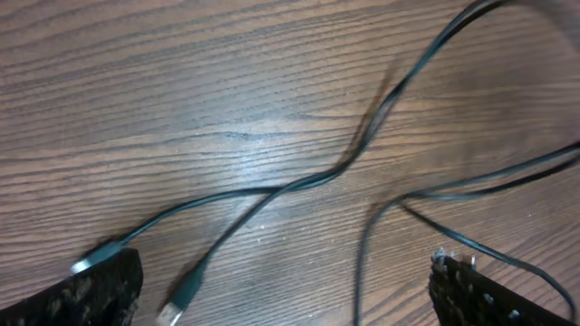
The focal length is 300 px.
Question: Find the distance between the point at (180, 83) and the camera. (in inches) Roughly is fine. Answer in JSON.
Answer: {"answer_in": 9}

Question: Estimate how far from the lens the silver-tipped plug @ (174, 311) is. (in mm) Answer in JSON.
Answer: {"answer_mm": 205}

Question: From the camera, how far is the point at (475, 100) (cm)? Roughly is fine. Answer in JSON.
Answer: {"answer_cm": 31}

